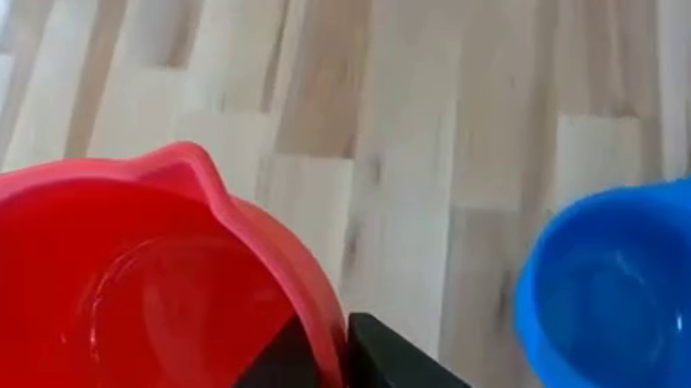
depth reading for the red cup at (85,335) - 119 mm
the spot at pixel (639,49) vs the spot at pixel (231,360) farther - the spot at pixel (639,49)
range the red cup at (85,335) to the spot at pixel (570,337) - 187 mm
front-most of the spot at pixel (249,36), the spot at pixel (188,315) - the spot at pixel (188,315)
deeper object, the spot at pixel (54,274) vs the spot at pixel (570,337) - the spot at pixel (570,337)
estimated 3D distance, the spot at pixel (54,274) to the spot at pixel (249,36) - 214 mm
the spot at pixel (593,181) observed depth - 264 mm
